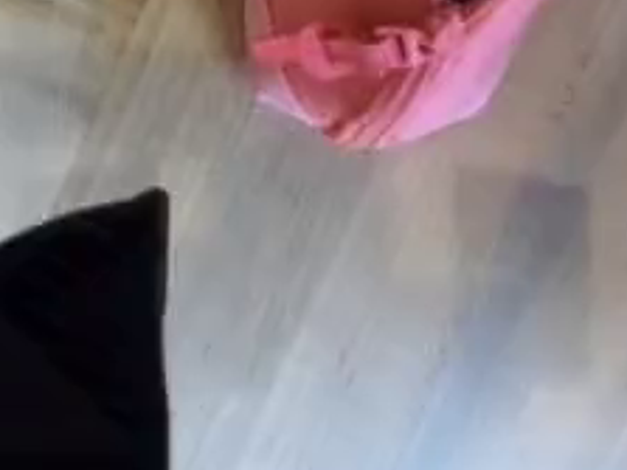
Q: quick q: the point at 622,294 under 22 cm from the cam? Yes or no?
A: no
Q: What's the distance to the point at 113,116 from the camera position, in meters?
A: 0.333 m from the camera.
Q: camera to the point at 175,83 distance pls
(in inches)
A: The point at 175,83 sits about 13.2 in away.
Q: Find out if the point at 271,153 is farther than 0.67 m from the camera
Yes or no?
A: no
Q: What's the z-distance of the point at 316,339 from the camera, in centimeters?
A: Around 34.8 cm.
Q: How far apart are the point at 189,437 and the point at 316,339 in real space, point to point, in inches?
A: Around 2.1 in, point to point.
